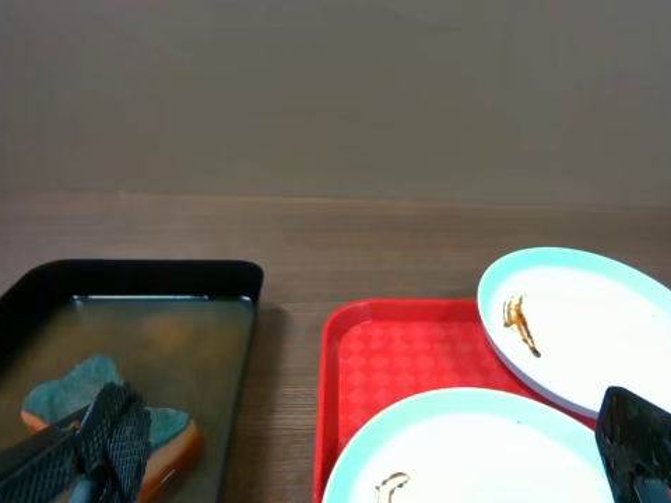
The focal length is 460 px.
**Please report the distance between the lens and the spot at (496, 94).
1. 27.3cm
2. 53.5cm**
2. 53.5cm

**How far back from the lens is the spot at (552, 408)?
1. 57.0cm
2. 30.4cm**
2. 30.4cm

**If I drew a straight line from the spot at (269, 482) to the spot at (545, 361), how long would it be?
1. 11.6cm
2. 21.9cm
3. 3.2cm
4. 6.1cm**
2. 21.9cm

